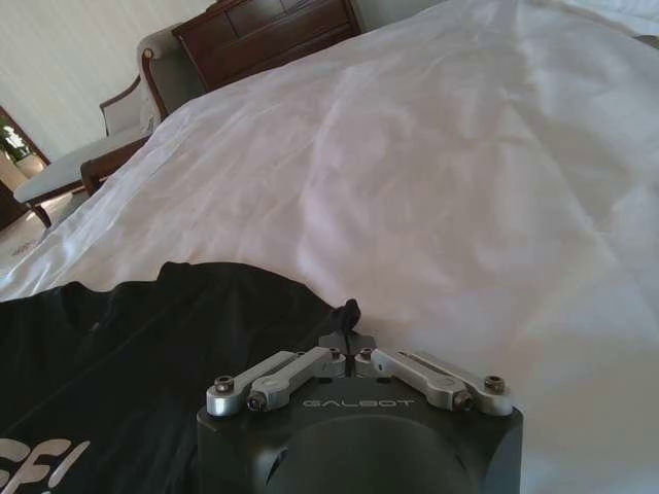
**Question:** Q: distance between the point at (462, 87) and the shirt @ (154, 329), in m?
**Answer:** 0.474 m

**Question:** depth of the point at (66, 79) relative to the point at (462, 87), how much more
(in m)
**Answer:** 2.862 m

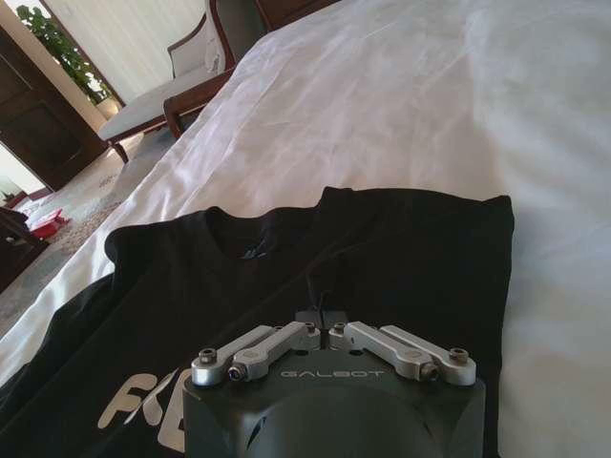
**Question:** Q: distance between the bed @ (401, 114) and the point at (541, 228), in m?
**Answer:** 0.241 m

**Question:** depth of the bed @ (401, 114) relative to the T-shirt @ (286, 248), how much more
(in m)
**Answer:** 0.097 m

